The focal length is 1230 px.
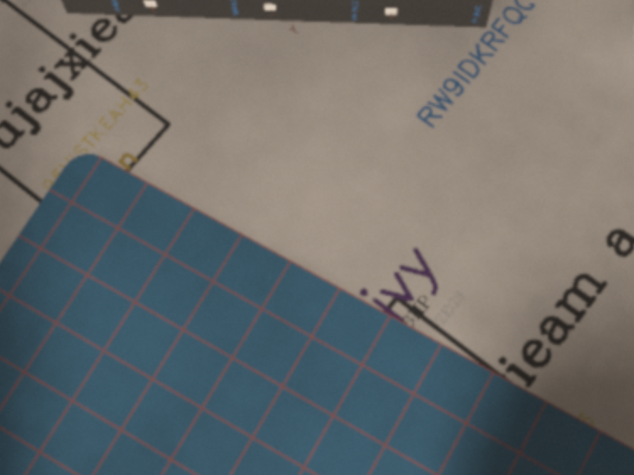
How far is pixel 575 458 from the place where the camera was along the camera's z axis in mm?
469

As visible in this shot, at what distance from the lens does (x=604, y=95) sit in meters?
0.513

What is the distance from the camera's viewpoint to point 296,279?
49.2cm

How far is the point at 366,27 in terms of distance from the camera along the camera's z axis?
0.524 meters

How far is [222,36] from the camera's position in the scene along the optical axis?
52.5 cm

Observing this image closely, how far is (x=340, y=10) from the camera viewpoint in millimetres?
514

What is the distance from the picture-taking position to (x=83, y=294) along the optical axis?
491 millimetres
